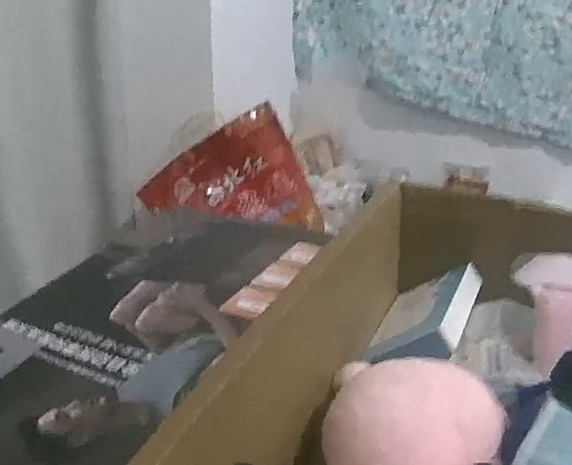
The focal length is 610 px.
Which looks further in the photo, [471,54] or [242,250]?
[471,54]

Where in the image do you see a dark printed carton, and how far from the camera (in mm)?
(97, 366), 556 mm

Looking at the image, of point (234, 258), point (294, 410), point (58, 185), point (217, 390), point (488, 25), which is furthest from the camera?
point (488, 25)

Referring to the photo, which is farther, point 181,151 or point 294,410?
point 181,151

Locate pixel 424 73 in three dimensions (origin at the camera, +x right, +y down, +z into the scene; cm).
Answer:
(41.1, -49.9, 181.4)

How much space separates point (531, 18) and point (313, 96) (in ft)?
2.394

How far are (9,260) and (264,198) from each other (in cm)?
64.3

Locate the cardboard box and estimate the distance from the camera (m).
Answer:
(276, 382), 0.266 m

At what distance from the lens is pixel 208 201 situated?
1.501m

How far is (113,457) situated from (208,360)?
0.141 metres

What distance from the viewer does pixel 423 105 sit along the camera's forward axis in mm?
1848

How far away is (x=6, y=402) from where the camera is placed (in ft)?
1.669

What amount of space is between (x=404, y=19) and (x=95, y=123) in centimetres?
95.5

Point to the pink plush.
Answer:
[410, 431]

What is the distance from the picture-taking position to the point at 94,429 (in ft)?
1.549

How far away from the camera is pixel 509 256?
1.476ft

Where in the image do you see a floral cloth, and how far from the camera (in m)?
(519, 1), 1.636 m

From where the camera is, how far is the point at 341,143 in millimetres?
1988

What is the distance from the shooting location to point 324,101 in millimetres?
1970

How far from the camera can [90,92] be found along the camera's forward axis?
142.3 centimetres

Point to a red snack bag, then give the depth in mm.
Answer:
(235, 179), 1515 mm

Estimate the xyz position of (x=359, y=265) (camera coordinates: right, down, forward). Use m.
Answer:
(0.045, 0.020, 0.376)
